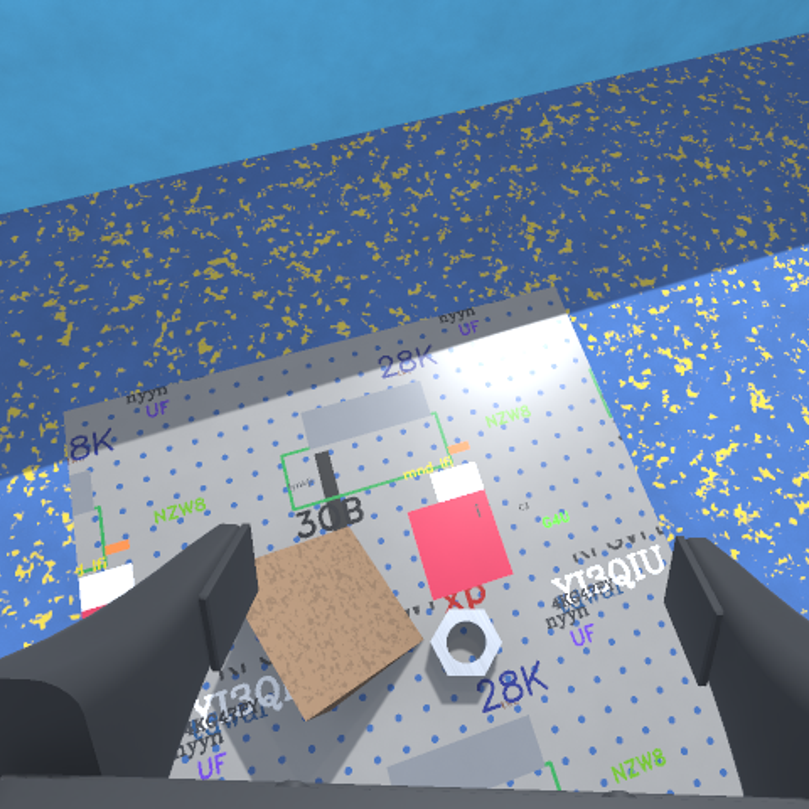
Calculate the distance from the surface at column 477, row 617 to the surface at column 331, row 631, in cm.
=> approx. 9.1 centimeters
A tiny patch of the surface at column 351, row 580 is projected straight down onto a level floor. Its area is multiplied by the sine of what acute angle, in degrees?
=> approx. 41 degrees
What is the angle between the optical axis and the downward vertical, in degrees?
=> approx. 23 degrees
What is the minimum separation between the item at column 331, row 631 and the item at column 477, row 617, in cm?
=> approx. 0.5 centimeters
